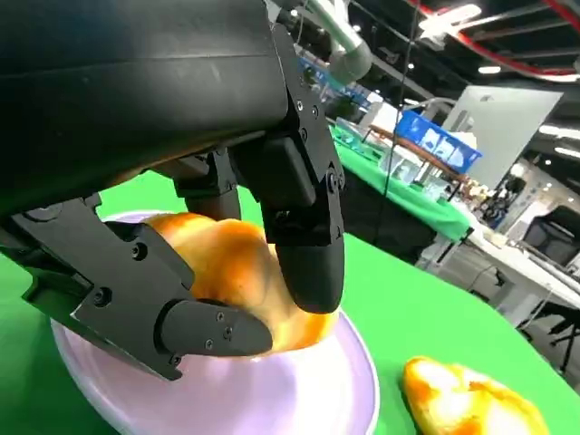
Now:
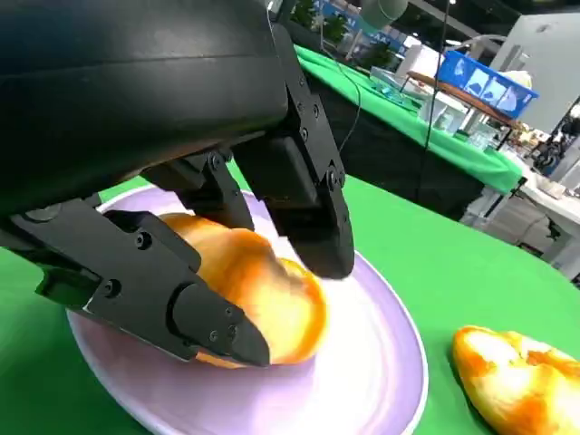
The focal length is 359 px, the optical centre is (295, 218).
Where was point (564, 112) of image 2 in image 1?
[505, 171]
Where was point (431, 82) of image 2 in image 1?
[390, 136]
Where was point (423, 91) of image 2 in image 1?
[383, 143]
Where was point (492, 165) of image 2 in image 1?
[444, 214]
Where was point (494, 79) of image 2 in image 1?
[444, 138]
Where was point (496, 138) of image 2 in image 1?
[448, 190]
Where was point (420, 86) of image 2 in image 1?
[380, 138]
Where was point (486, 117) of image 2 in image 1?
[439, 171]
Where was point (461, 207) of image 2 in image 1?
[416, 252]
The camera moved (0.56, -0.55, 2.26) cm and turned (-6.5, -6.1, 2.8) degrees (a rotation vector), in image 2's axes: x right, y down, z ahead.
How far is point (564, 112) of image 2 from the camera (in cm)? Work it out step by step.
In image 1: (505, 171)
Lens distortion: small
Corrected for the turn = (505, 171) rotated by (6.5, 6.1, -2.8) degrees = (562, 111)
Parallax in x = 562 - 564 = -2 px, too small to triangulate
Depth: about 101.2 cm
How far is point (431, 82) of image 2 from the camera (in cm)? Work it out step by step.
In image 1: (390, 136)
Lens distortion: small
Corrected for the turn = (390, 136) rotated by (6.5, 6.1, -2.8) degrees = (431, 82)
Parallax in x = 431 - 431 = 0 px, too small to triangulate
Depth: about 99.6 cm
